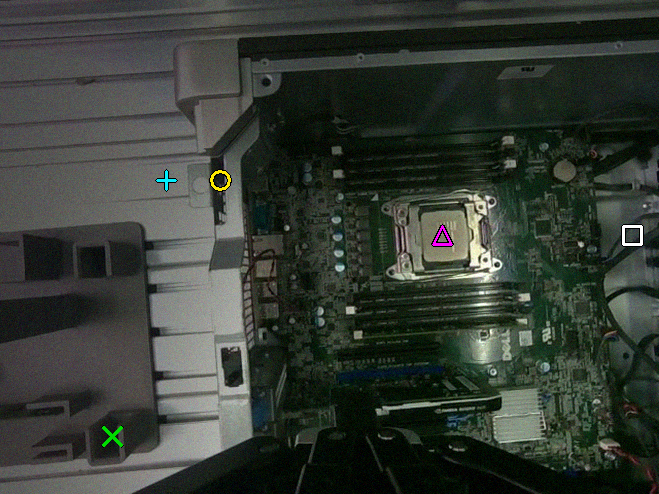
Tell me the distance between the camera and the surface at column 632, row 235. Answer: Approx. 363 millimeters
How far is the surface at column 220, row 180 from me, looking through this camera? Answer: Approx. 223 millimeters
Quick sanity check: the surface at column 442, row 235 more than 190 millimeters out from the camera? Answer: Yes
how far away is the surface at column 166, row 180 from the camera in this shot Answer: Approx. 376 millimeters
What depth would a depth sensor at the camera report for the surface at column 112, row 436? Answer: Approx. 344 millimeters
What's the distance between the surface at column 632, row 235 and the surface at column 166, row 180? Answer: Approx. 427 millimeters
